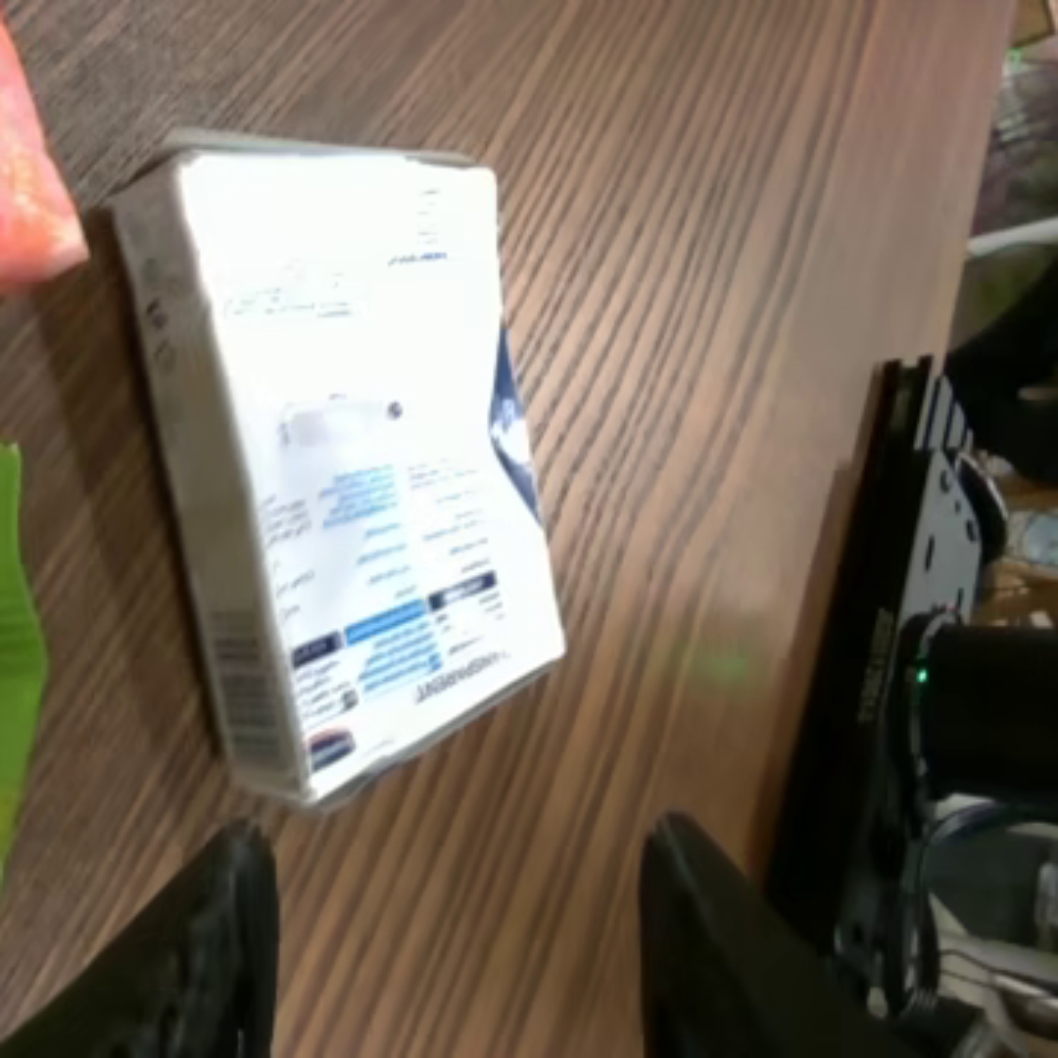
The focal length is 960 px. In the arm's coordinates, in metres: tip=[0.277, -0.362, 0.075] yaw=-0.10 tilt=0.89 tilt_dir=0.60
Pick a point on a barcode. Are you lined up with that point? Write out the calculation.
Barcode: pixel (260, 739)
Going straight down, the gripper lands at: (91, 754)
Gap right in the image ≈ 0.026 m
Gap up in the image ≈ 0.002 m
Image right, in the arm's axes = (cos(yaw), sin(yaw)) = (cos(-0.10), sin(-0.10)) = (0.995, -0.100)
Image up, in the arm's axes = (-sin(yaw), cos(yaw)) = (0.100, 0.995)
Move = gap right × image right + gap up × image up = 0.026 × (0.995, -0.100) + 0.002 × (0.100, 0.995) = (0.026, -0.001) m
Goal = tip + move = (0.277, -0.362) + (0.026, -0.001) = (0.303, -0.363) m
Distance to move = √(0.026² + (-0.001)²) = 0.026 m
Lined up (within 0.02 m)? 0.026 ≥ 0.02, so no
